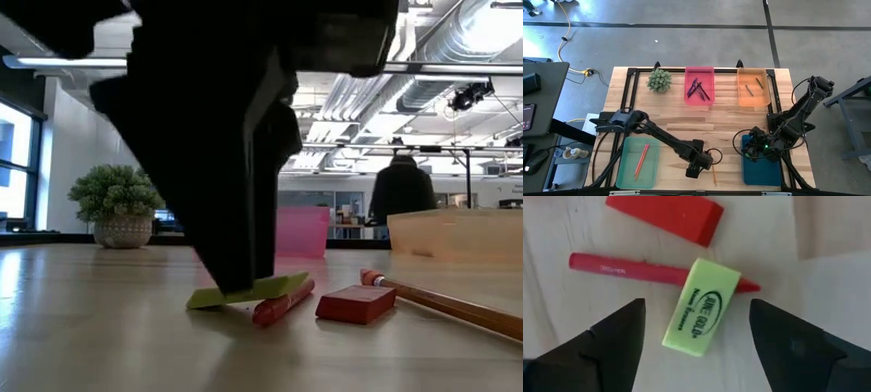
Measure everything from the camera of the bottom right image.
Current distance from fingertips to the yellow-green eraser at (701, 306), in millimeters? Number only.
3
